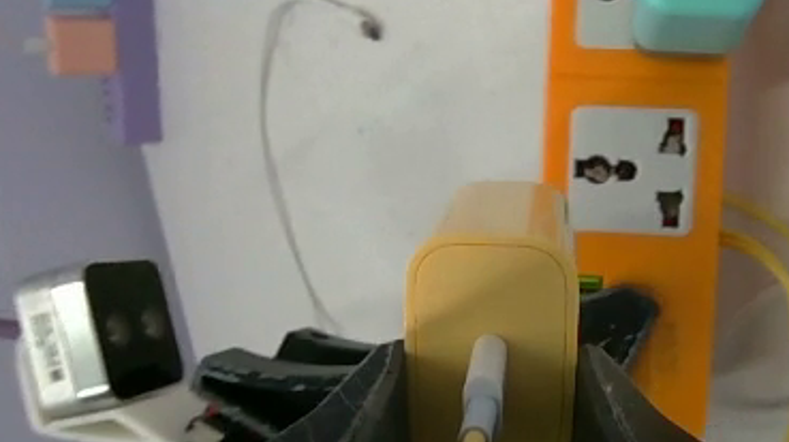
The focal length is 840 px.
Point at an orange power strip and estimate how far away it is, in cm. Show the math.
Position in the image: (633, 116)
Endpoints: (546, 146), (723, 155)
Apparent span = √((723 - 546)² + (155 - 146)²) = 177 px
Actual span ≈ 4.7 cm
Depth = focal length × actual span / apparent span = 840 × 4.7 / 177 = 22.3 cm
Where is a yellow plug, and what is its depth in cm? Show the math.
Position in the image: (494, 274)
Endpoints: (407, 332), (576, 332)
Apparent span = 576 - 407 = 169 px
Actual span ≈ 2.6 cm
Depth = focal length × actual span / apparent span = 840 × 2.6 / 169 = 12.9 cm
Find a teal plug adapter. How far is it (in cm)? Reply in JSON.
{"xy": [689, 13], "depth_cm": 18.9}
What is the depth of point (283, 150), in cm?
50.4
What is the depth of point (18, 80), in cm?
70.2
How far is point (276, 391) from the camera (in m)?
0.221
